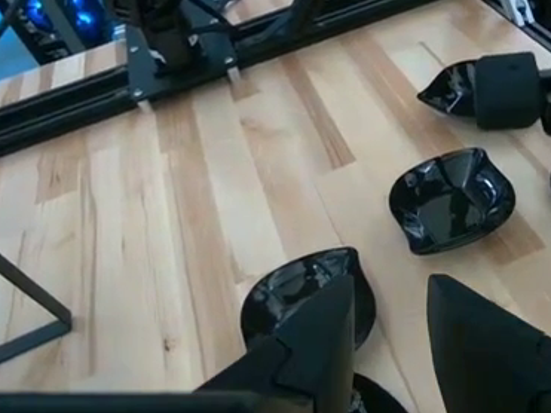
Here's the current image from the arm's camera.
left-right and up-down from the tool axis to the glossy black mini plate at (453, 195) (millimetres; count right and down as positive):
(67, 53)
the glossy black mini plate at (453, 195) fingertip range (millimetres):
262
